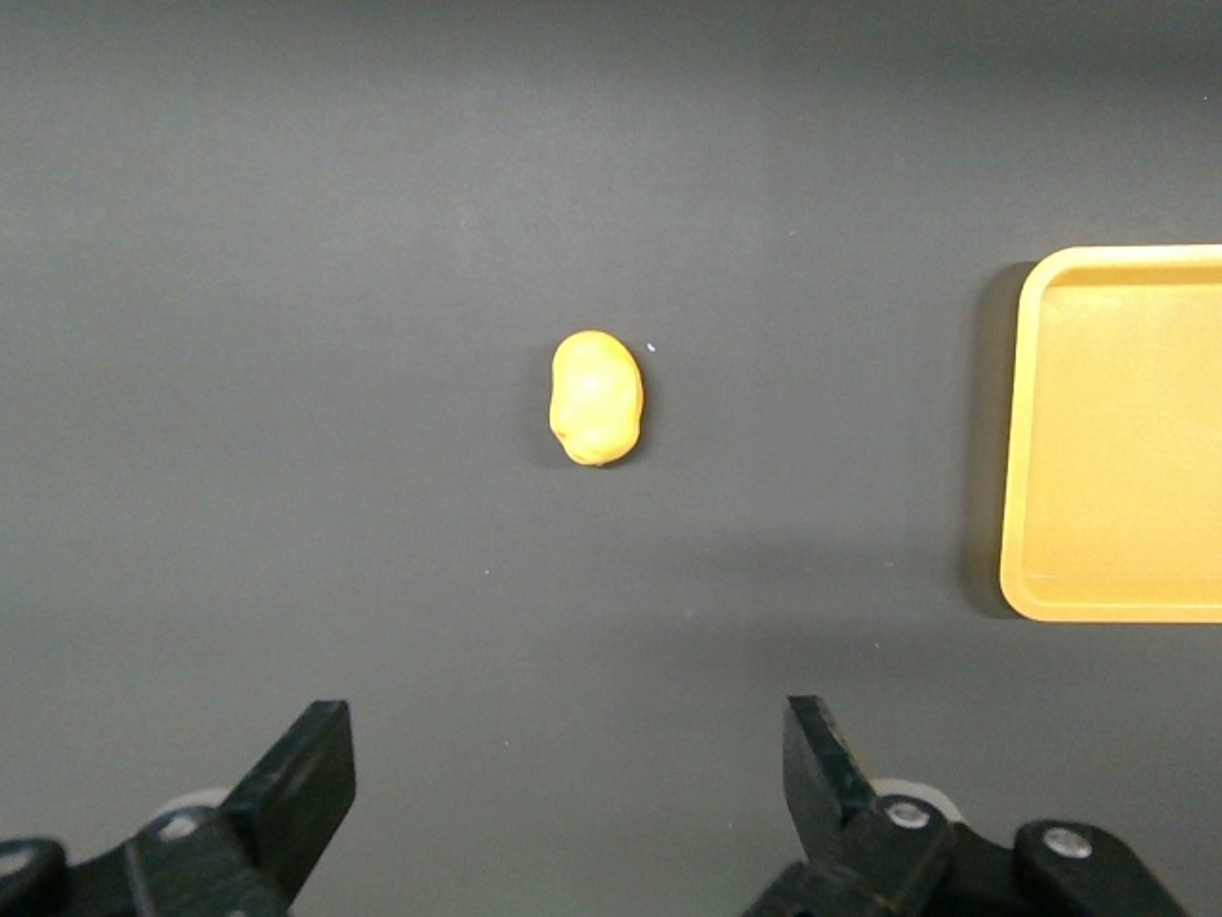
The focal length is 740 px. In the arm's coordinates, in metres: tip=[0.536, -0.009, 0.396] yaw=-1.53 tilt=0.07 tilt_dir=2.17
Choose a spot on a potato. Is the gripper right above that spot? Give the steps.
Potato: pixel (598, 398)
Where the gripper would land: (637, 481)
Error right in the image ≈ -0.023 m
Error up in the image ≈ 0.064 m
Image right, in the arm's axes = (cos(yaw), sin(yaw)) = (cos(-1.53), sin(-1.53)) = (0.041, -0.999)
Image up, in the arm's axes = (-sin(yaw), cos(yaw)) = (0.999, 0.041)
Move = error right × image right + error up × image up = -0.023 × (0.041, -0.999) + 0.064 × (0.999, 0.041) = (0.063, 0.026) m
Target = tip + move = (0.536, -0.009) + (0.063, 0.026) = (0.599, 0.017) m
Distance to move = √(0.063² + 0.026²) = 0.068 m
Lined up (within 0.02 m)? 0.068 ≥ 0.02, so no
